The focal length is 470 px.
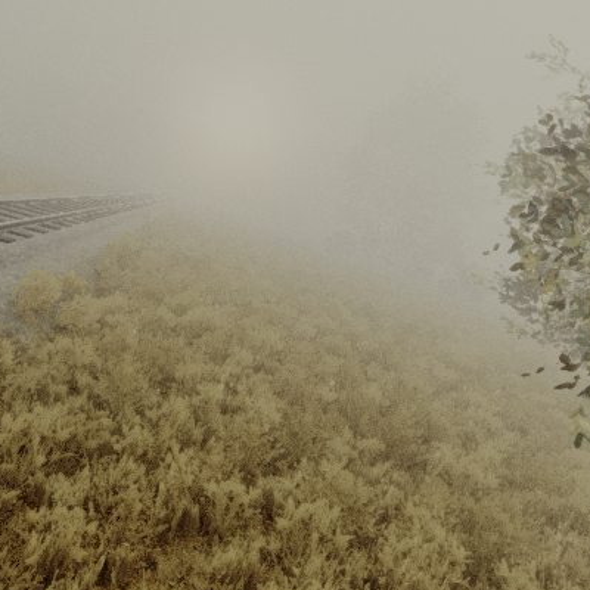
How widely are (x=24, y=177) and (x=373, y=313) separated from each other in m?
23.2

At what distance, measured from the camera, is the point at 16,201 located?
46.9ft

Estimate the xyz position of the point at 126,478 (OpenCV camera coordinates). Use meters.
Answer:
(-1.54, 1.64, 4.42)

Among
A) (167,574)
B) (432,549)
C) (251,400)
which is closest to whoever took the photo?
(167,574)

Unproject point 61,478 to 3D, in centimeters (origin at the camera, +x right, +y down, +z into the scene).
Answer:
(-191, 147, 393)

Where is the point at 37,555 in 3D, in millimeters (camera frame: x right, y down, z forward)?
(-1704, 1693, 3235)

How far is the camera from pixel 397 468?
20.9 feet

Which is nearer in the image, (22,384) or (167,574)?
(167,574)

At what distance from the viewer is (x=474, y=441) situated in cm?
847

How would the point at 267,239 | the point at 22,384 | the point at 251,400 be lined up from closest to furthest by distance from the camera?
1. the point at 22,384
2. the point at 251,400
3. the point at 267,239

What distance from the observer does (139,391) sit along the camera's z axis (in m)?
5.70

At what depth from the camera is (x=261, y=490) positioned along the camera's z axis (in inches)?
195

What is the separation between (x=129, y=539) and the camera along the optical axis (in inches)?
147

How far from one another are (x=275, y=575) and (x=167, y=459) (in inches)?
55.0

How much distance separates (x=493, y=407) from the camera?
930 centimetres

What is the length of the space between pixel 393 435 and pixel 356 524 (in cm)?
190

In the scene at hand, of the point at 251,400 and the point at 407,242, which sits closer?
the point at 251,400

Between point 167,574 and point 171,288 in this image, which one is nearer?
point 167,574

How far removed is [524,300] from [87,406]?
36.0ft

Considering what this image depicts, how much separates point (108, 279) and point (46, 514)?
22.9 ft
